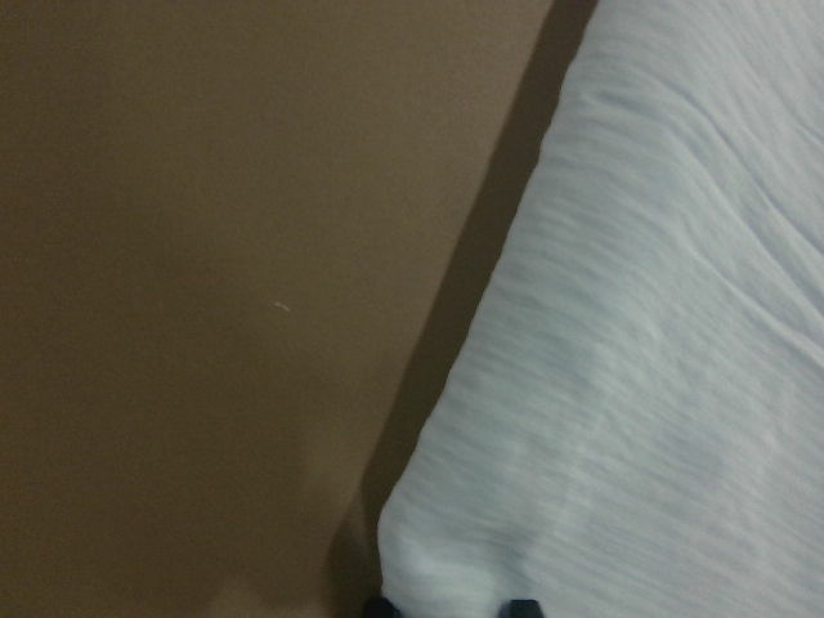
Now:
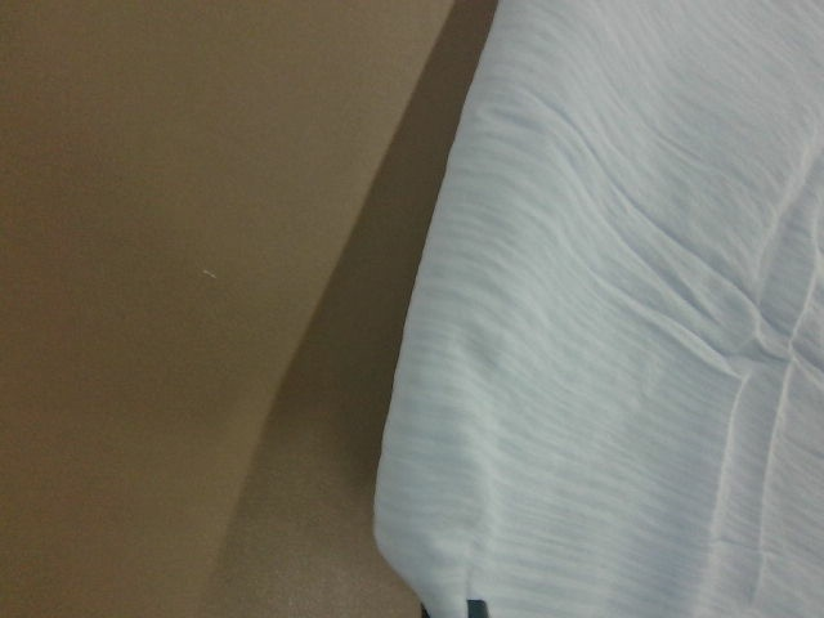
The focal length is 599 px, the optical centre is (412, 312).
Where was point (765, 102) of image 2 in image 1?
out of view
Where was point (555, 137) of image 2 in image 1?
[680, 124]
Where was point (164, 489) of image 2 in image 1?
[224, 546]
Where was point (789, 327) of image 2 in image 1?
out of view
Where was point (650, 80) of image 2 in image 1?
[788, 56]
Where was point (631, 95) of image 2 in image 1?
[766, 75]
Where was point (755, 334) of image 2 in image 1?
out of view
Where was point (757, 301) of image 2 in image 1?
out of view
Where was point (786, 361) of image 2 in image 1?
out of view
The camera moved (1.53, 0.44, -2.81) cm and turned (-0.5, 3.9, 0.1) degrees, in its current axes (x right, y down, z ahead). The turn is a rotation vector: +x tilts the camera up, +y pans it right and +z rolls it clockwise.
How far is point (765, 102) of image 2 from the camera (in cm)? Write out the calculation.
In image 1: out of view, so can't triangulate
Depth ≈ 23.0 cm
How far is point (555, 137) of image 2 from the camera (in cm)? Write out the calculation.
In image 1: (680, 124)
Lens distortion: small
With the camera's turn undone = (680, 124) rotated by (0.5, -3.9, -0.1) degrees = (633, 123)
Disparity in x = 633 − 555 = 78 px
Pixels from centre = 633 − 412 = 221 px
Depth = (focal length × move right − pixels from centre × move ahead) ÷ disparity = (599 × 1.53 − 221 × (-2.81)) ÷ 78 = (916.47 − (-621.01)) ÷ 78 = 1537.48 ÷ 78 = 19.7 cm
